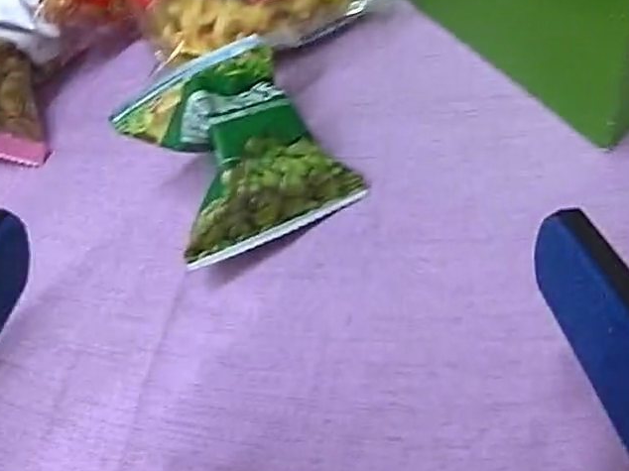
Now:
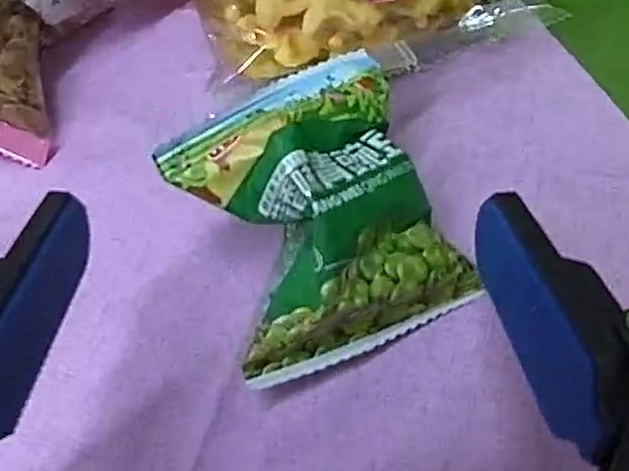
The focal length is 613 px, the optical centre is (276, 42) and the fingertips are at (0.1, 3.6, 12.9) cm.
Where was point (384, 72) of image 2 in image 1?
[271, 47]
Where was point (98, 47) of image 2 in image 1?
[77, 78]
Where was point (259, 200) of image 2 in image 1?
[181, 131]
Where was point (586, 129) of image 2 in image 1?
[447, 71]
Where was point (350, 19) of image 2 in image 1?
[247, 18]
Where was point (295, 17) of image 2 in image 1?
[209, 25]
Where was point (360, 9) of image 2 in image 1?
[254, 10]
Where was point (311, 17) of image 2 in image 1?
[219, 22]
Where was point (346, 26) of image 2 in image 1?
[246, 24]
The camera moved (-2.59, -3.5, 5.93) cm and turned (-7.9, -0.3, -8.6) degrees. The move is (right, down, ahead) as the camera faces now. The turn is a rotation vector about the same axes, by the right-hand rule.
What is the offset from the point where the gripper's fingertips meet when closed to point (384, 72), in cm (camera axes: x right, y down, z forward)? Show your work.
In image 1: (271, 47)
Lens distortion: small
Corrected for the turn = (271, 47) rotated by (7.9, 0.3, 8.6) degrees = (280, -38)
Disparity in y = -38 − 72 = -110 px
Pixels from centre = -38 − 42 = -80 px
Depth = (focal length × move down − pixels from centre × move ahead) ÷ disparity = (613 × (-3.5) − (-80) × 5.93) ÷ (-110) = (-2145.5 − (-474.4)) ÷ (-110) = -1671.1 ÷ (-110) = 15.2 cm
Right of the camera = (x − centre x) × depth ÷ focal length = (384 − 276) × 15.2 ÷ 613 = 2.7 cm
Down from the camera = (y − centre y) × depth ÷ focal length = (72 − 42) × 15.2 ÷ 613 = 0.7 cm
Offset = (right, down, depth) − fingertips = (2.7, 0.7, 15.2) − (0.1, 3.6, 12.9) = (2.6, -2.9, 2.3) cm
Would closing now pinch that exact spot? no
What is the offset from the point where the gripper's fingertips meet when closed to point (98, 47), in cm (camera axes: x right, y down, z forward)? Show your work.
In image 1: (77, 78)
Lens distortion: small
Corrected for the turn = (77, 78) rotated by (7.9, 0.3, 8.6) degrees = (83, -36)
Disparity in y = -36 − 47 = -83 px
Pixels from centre = -36 − 42 = -78 px
Depth = (focal length × move down − pixels from centre × move ahead) ÷ disparity = (613 × (-3.5) − (-78) × 5.93) ÷ (-83) = (-2145.5 − (-462.54)) ÷ (-83) = -1682.96 ÷ (-83) = 20.3 cm
Right of the camera ≈ -6.1 cm
Down from the camera ≈ 0.2 cm
Offset = (right, down, depth) − fingertips = (-6.1, 0.2, 20.3) − (0.1, 3.6, 12.9) = (-6.2, -3.4, 7.4) cm
Would closing now pinch that exact spot? no
